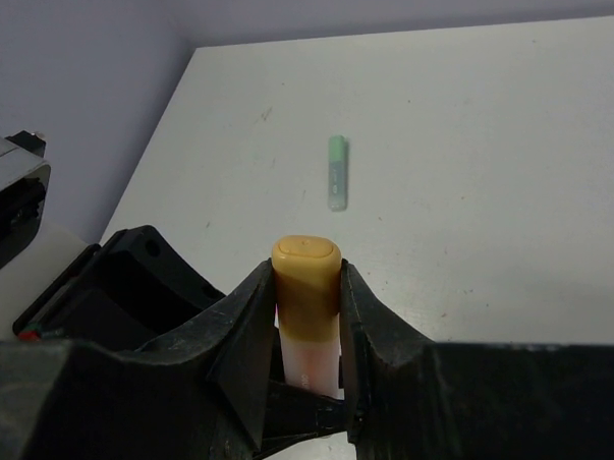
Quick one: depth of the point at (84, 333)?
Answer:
5.4 in
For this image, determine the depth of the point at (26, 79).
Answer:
24.2 in
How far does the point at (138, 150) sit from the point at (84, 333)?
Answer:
29.2 in
